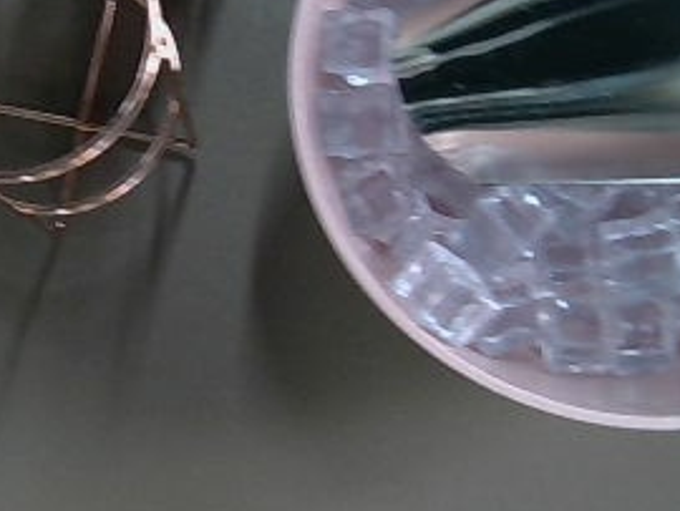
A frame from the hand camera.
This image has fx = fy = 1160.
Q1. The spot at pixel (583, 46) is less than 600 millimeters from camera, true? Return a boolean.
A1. True

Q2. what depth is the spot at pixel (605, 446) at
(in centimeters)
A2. 43

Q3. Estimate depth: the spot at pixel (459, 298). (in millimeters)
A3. 372

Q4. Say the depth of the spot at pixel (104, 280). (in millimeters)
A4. 431

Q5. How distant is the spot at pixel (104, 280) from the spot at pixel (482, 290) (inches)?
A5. 6

